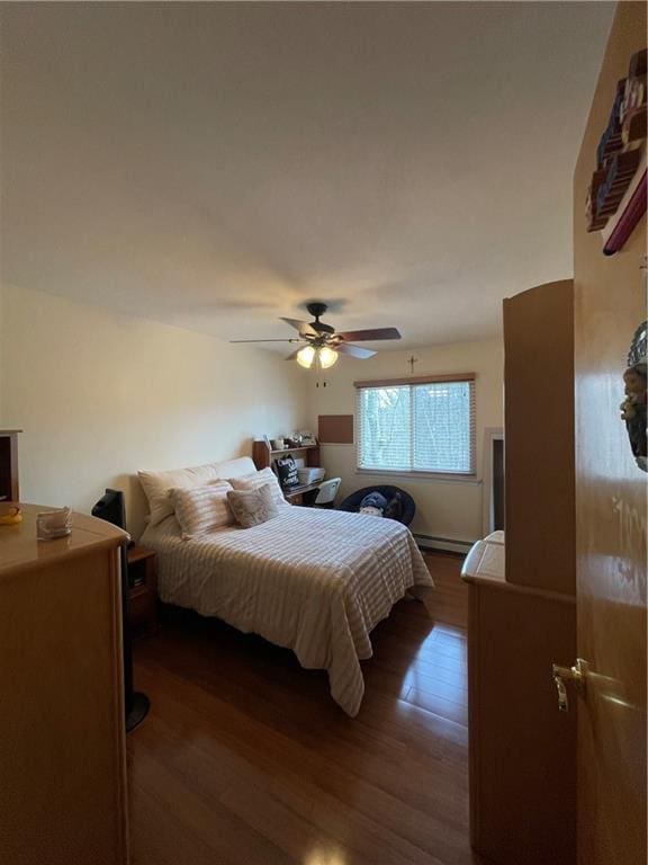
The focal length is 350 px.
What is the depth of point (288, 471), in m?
4.098
